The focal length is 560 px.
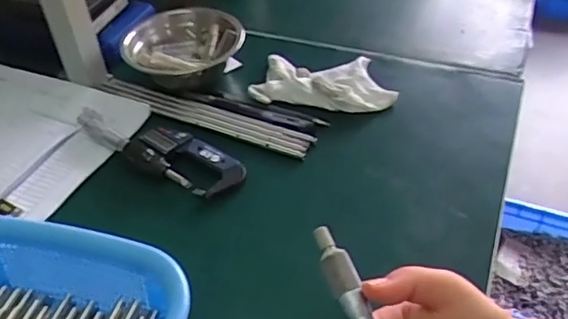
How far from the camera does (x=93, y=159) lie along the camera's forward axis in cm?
52.1

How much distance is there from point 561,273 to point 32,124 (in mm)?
921

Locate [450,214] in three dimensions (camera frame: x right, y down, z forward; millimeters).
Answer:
(142, 46, 472)

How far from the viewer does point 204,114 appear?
1.835ft

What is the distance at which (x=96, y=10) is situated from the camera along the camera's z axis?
0.62 m

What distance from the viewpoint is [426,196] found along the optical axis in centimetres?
48.3

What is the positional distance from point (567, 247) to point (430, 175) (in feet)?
2.33

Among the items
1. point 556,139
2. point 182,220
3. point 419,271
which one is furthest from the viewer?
point 556,139

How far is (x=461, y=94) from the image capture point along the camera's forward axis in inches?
21.97

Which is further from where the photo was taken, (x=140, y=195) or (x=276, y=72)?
(x=276, y=72)

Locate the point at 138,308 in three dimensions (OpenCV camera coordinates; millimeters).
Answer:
(-100, 102, 380)

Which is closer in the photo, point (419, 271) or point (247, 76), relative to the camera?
point (419, 271)

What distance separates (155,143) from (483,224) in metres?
0.30

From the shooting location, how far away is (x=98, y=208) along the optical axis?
0.48m

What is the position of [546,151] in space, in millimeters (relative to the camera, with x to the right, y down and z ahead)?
(769, -22, 1631)

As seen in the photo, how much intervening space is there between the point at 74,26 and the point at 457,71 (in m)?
0.39

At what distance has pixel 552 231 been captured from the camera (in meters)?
1.08

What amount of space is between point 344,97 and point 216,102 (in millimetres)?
131

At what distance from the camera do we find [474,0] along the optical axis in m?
1.08

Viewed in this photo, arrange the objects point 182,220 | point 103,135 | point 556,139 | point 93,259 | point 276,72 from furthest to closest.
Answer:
point 556,139 > point 276,72 > point 103,135 > point 182,220 > point 93,259

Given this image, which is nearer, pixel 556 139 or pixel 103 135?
pixel 103 135

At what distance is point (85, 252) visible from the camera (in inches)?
14.72

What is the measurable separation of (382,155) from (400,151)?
0.69 inches
